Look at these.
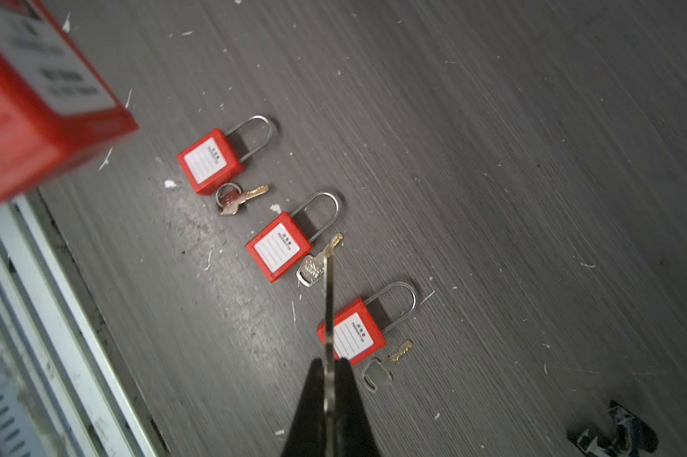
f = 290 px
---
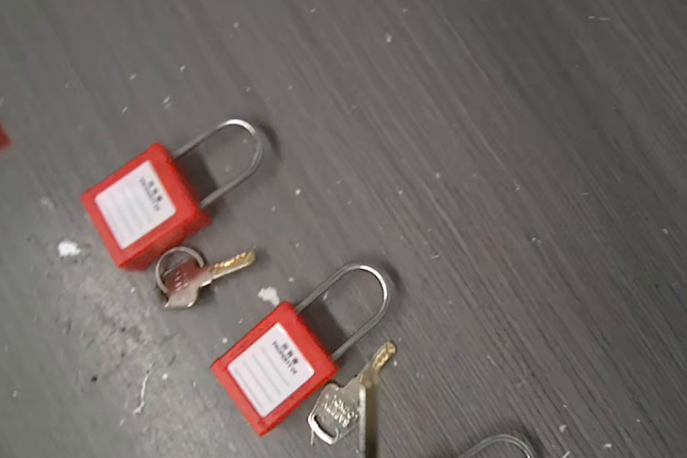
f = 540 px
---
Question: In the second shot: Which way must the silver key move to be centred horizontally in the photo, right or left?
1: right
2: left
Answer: 1

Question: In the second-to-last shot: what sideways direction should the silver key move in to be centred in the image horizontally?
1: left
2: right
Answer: 2

